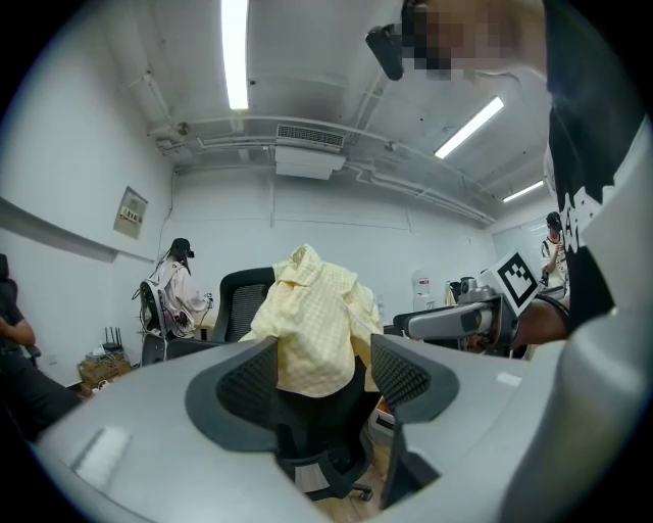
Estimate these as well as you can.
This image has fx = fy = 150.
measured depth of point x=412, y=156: 2.4 meters
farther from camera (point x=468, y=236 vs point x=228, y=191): point x=468, y=236
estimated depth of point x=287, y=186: 2.4 meters
